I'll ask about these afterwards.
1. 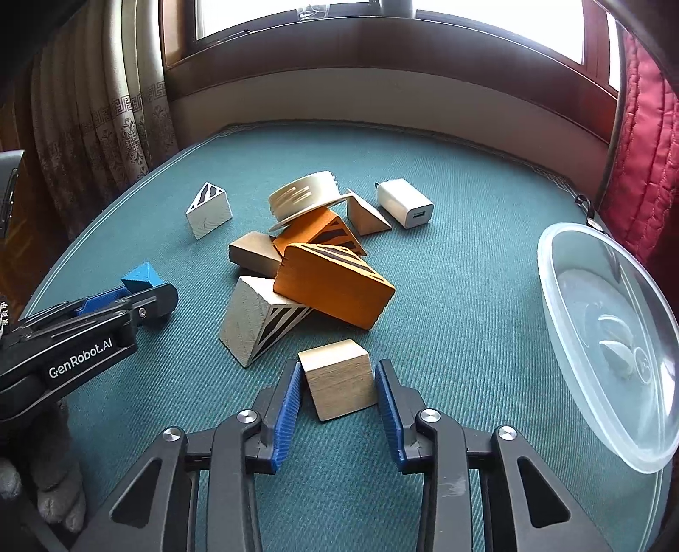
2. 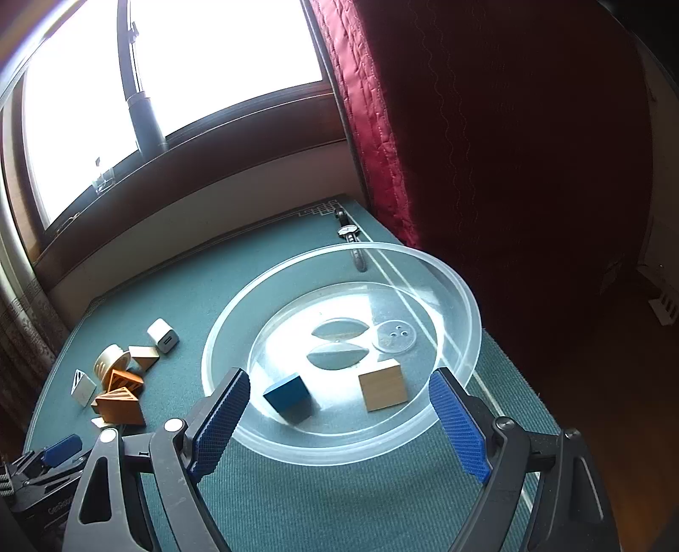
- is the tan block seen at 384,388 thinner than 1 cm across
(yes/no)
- No.
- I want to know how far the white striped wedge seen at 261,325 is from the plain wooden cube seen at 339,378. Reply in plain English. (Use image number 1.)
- Just about 4.6 cm.
